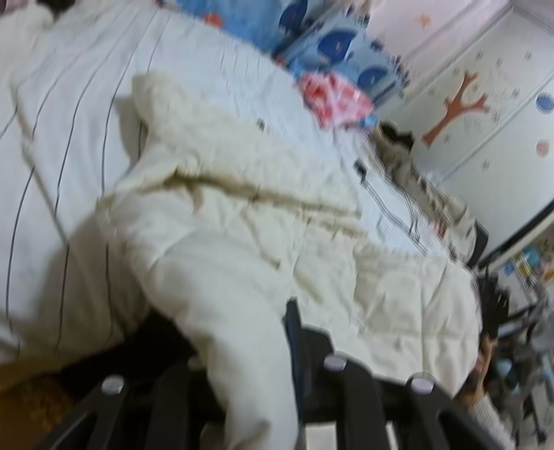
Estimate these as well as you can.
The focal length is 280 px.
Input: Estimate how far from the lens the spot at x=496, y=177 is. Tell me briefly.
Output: That's 1.35 m.
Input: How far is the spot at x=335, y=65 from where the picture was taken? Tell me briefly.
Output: 1.31 m or so.
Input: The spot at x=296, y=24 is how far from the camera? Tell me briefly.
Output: The camera is 1.15 m from the spot at x=296, y=24.
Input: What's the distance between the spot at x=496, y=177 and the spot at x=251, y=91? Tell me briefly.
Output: approx 1.54 m
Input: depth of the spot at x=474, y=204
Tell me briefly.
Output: Its depth is about 1.46 m.
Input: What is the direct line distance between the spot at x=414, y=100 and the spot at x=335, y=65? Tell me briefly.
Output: About 0.84 m.
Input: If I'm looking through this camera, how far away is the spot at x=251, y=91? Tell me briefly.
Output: I'd estimate 0.85 m.
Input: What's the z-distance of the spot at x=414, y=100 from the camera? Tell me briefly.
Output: 1.77 m or so.
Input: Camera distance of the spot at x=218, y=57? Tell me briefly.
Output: Looks like 0.84 m.
